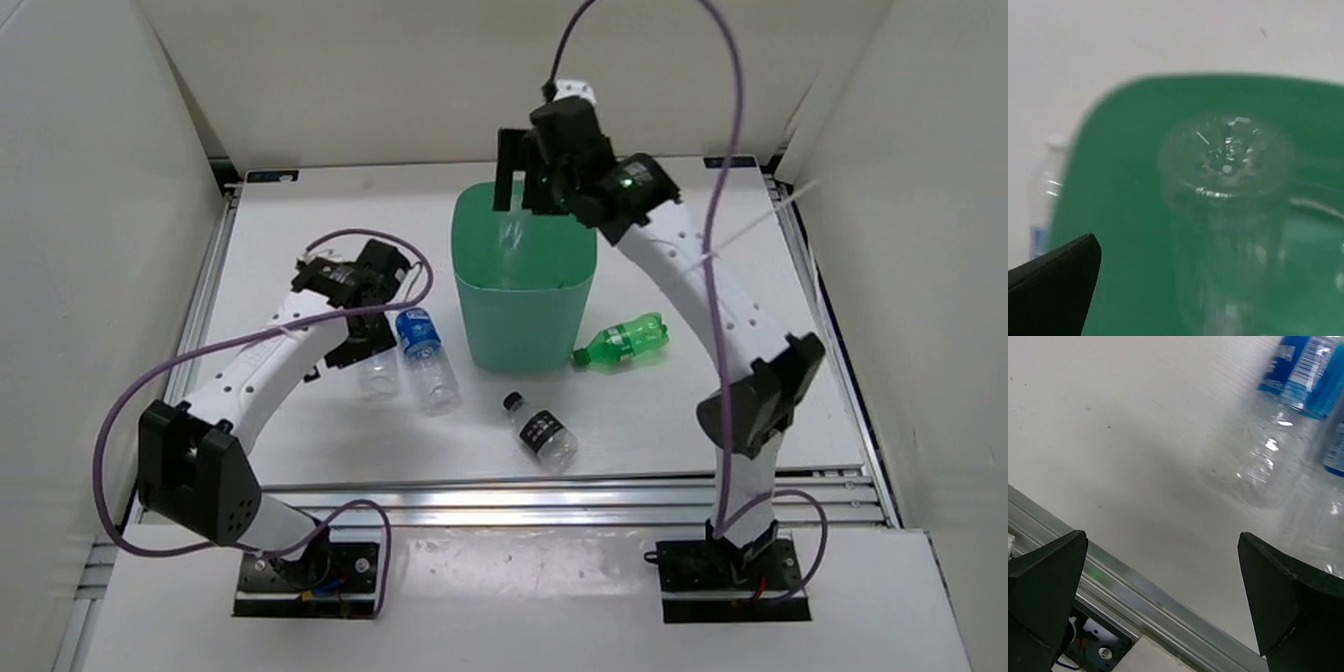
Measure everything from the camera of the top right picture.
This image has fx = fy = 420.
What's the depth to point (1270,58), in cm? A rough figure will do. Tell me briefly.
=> From the viewpoint of this photo, point (1270,58) is 46 centimetres away.
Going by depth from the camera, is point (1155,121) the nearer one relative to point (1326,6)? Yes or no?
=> yes
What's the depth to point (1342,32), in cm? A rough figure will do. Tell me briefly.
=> From the viewpoint of this photo, point (1342,32) is 44 centimetres away.
